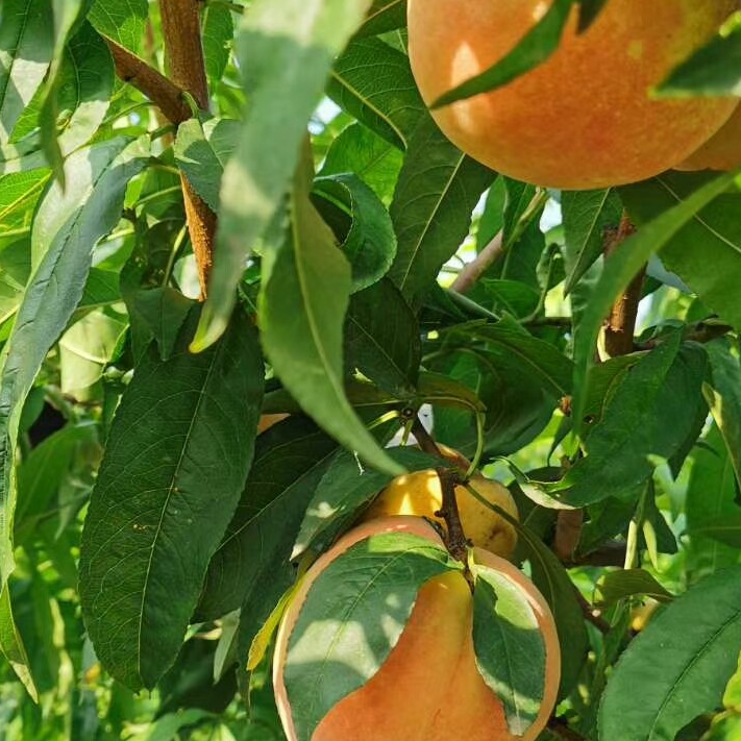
Prompt: Is the ripe peach at x=585, y=68 nearer to the camera than the twig at x=180, y=38, or the other way round?
A) the ripe peach
B) the twig
Response: A

